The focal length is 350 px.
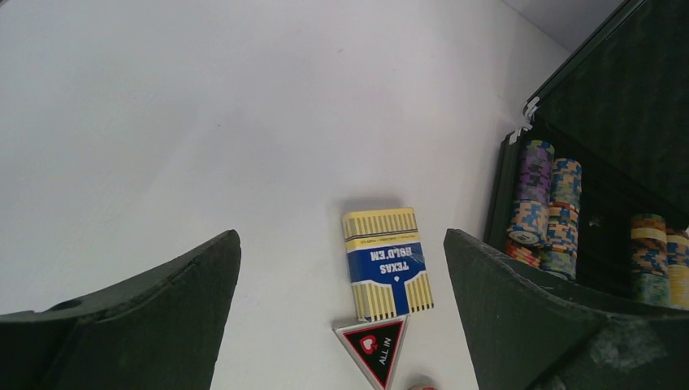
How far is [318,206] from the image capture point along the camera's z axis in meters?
0.314

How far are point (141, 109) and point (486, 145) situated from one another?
0.364 m

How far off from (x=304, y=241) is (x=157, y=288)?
0.215 meters

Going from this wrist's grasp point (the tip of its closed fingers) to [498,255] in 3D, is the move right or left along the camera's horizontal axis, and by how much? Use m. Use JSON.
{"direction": "right", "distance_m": 0.050}

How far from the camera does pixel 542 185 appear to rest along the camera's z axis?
0.366 m

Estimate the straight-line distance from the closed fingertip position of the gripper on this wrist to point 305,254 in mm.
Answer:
154

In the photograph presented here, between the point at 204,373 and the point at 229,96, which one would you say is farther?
the point at 229,96

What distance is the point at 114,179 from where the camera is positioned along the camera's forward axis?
0.846ft

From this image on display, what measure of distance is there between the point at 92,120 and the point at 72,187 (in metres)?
0.054

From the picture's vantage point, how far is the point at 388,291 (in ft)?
0.965

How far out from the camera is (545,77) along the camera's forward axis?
1.695 ft

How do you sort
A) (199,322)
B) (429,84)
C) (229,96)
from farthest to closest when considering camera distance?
(429,84) → (229,96) → (199,322)

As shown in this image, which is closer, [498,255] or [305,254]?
[498,255]

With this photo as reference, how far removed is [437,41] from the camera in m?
0.444

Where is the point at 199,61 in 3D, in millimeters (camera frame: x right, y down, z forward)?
(-132, -122, 313)

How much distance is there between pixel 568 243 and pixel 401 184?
0.182 metres

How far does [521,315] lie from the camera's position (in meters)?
0.086

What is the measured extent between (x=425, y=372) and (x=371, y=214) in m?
0.146

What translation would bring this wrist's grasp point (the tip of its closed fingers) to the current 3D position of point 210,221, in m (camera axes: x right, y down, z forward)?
(-0.106, 0.002, 0.126)

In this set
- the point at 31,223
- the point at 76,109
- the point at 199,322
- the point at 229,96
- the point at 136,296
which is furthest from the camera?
the point at 229,96

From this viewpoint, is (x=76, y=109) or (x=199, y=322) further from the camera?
(x=76, y=109)

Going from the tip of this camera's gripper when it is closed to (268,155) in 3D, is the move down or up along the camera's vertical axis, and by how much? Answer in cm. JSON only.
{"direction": "up", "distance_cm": 5.4}

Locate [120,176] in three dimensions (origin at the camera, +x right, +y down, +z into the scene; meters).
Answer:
(-0.169, -0.015, 0.260)

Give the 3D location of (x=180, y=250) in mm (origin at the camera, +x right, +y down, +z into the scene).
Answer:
(-124, 41, 261)

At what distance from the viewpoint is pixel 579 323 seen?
64 millimetres

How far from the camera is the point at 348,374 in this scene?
0.918 feet

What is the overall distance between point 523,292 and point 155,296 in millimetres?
88
